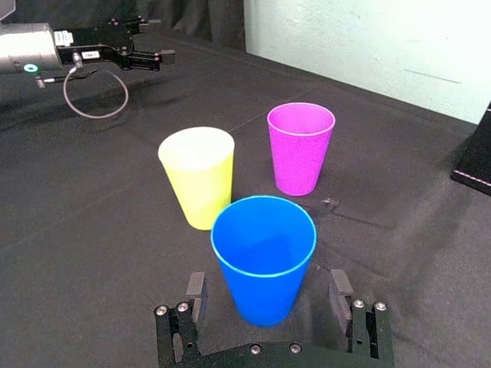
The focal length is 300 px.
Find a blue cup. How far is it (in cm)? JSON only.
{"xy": [263, 256], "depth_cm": 23.7}
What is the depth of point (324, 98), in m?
0.497
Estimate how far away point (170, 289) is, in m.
0.246
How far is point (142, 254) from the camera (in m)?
0.273
